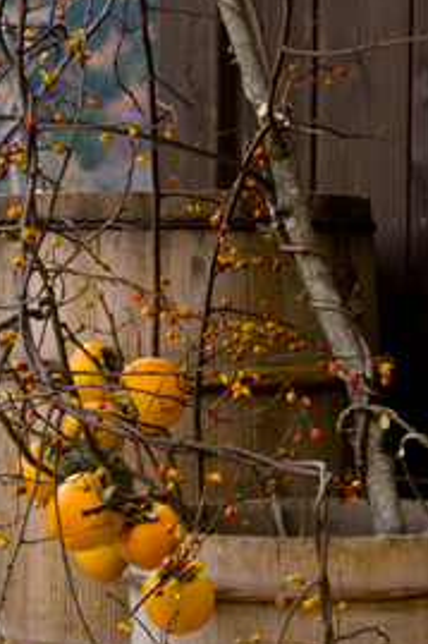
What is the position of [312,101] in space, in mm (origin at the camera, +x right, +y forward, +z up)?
(160, 2540, 355)

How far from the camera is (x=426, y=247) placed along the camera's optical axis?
2352 mm

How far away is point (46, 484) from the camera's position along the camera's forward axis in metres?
1.67

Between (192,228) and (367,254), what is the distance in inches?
10.8

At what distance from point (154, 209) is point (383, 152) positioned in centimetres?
67

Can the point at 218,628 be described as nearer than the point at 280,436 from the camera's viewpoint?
Yes

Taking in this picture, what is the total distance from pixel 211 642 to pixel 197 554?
0.43 feet

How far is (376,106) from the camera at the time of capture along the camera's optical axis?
2432mm

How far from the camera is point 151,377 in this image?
1690 millimetres

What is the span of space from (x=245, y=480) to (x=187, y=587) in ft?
1.57

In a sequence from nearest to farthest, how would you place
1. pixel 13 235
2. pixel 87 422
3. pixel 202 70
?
pixel 87 422, pixel 13 235, pixel 202 70

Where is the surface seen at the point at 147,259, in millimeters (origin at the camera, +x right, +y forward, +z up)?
(-82, 1920, 76)

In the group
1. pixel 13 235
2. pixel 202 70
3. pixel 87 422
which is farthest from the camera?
pixel 202 70

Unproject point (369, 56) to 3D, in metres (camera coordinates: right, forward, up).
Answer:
(0.24, 2.45, 0.41)

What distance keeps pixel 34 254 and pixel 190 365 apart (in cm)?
41

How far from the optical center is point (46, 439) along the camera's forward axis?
1.49 meters

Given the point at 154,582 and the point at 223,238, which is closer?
the point at 154,582

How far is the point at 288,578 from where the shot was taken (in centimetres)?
159

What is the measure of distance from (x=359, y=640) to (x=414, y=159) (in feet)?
3.21

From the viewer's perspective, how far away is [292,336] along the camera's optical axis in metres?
1.91

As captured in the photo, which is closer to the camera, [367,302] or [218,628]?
[218,628]

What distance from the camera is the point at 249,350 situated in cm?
192

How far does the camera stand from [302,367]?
194cm
